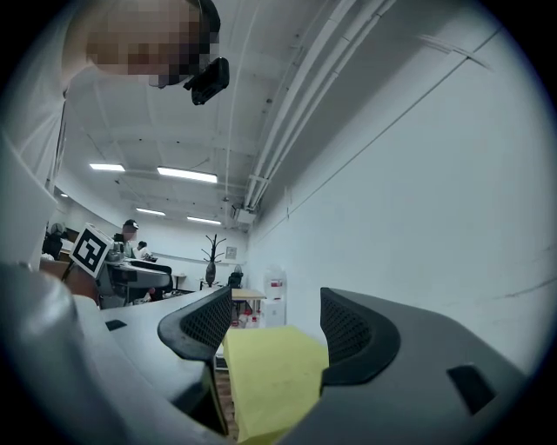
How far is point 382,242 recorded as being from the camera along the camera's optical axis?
66.1 centimetres

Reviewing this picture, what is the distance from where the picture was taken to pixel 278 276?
70.15 inches

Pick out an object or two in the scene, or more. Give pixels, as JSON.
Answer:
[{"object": "tablecloth", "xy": [274, 374]}]

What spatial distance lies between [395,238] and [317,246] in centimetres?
75.0

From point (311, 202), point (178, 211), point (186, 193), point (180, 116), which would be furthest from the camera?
point (178, 211)

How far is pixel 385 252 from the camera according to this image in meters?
0.628

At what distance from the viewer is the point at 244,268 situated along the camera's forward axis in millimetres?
5448

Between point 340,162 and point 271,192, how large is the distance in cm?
235.7

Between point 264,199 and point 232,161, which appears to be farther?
point 264,199

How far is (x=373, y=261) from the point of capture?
0.692 metres

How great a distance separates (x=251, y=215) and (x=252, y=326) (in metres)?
2.785

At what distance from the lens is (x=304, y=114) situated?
1146 mm

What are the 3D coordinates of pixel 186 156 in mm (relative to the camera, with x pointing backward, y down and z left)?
(-2539, -1564, 2118)

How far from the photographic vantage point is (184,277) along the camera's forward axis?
446.5cm

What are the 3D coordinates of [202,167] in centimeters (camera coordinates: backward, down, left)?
(-287.7, -139.9, 185.7)

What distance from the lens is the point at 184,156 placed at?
253.0 cm

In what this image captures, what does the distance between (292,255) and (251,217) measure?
2.472m

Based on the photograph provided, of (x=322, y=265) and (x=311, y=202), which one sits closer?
(x=322, y=265)
